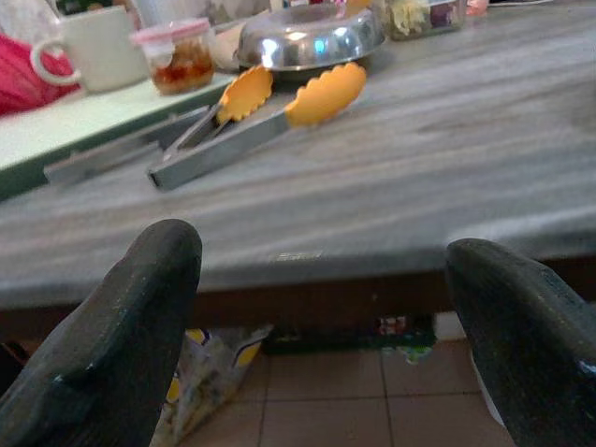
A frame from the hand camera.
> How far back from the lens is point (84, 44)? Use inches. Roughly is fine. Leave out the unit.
17
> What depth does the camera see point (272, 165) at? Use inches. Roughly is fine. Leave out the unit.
11
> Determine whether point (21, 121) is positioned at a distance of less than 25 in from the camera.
Yes
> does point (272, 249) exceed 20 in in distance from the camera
No
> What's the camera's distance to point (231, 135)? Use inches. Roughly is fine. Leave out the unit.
11
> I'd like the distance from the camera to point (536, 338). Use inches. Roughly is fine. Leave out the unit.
3
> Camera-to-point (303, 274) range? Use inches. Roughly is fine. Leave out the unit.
7
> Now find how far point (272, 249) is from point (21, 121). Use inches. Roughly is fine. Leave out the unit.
15
